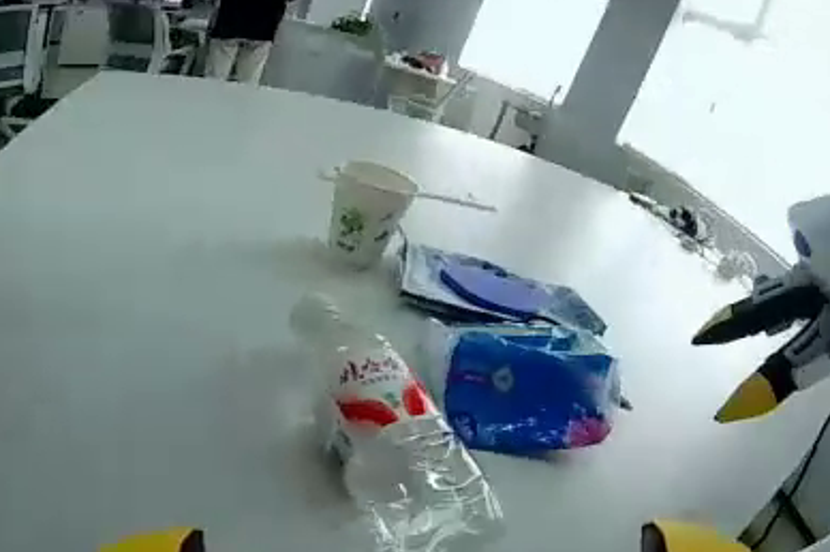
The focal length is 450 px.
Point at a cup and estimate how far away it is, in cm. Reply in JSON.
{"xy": [373, 197], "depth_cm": 36.1}
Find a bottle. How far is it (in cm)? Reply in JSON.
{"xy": [424, 497], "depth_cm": 19.5}
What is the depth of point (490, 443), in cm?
28.9
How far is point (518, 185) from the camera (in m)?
0.924
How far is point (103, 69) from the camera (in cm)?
192.6
